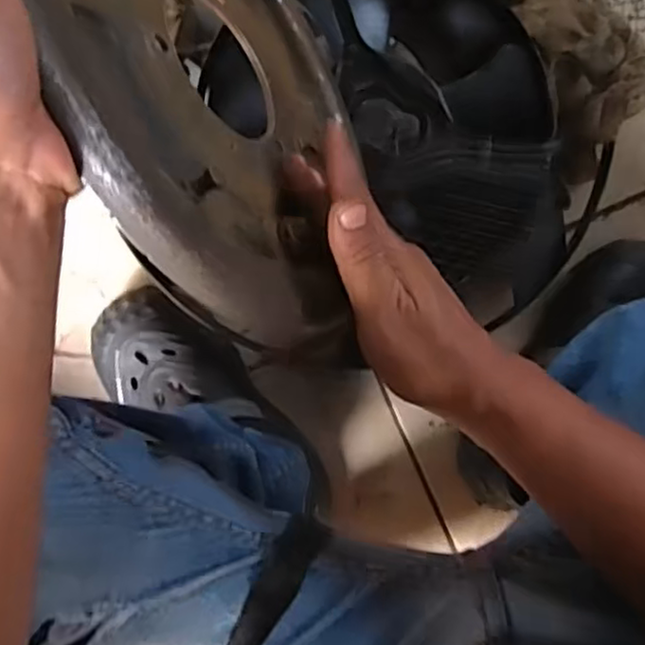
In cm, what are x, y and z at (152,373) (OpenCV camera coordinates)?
(-14.9, 3.8, 63.3)

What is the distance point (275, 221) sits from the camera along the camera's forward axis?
356 millimetres

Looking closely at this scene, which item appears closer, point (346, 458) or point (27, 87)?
point (27, 87)

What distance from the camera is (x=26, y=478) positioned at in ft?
0.852

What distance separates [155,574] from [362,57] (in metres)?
0.371

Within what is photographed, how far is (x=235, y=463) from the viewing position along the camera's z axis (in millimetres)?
523

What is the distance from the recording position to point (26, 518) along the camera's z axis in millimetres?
266

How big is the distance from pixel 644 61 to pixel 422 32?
193 millimetres

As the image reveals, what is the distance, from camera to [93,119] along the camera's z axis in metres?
0.234

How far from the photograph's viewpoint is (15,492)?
0.255 meters

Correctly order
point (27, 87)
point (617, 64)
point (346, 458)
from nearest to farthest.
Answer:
1. point (27, 87)
2. point (617, 64)
3. point (346, 458)

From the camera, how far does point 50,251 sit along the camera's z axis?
0.798 feet

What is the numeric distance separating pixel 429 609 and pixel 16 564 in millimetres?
217

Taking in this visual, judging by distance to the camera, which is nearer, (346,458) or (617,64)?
(617,64)

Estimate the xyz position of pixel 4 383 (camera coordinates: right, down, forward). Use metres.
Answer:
(-0.104, 0.017, 0.238)

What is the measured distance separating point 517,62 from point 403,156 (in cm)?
12.4

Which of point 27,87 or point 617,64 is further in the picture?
point 617,64

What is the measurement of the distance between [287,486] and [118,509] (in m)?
0.243

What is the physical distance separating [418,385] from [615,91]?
0.382m

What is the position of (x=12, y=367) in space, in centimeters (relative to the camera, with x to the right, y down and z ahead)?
(-10.2, 1.2, 23.9)

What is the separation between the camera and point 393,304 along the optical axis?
0.309 m

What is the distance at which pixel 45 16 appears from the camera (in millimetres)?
228

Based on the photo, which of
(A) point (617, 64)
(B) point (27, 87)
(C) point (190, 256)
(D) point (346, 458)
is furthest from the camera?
(D) point (346, 458)
